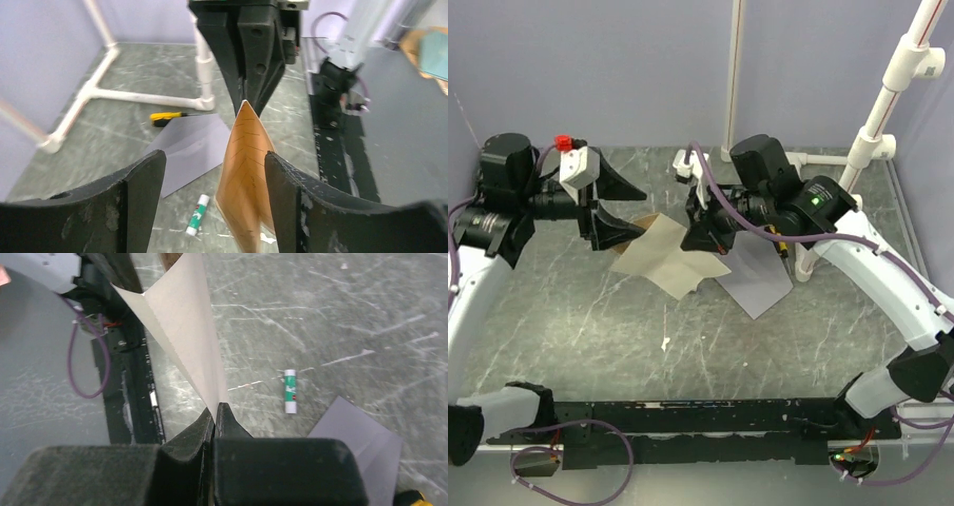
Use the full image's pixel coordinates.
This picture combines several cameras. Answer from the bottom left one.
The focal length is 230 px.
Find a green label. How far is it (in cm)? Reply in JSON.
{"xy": [290, 391], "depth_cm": 42.0}
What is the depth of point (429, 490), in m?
0.38
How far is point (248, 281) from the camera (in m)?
0.48
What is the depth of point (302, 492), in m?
0.03
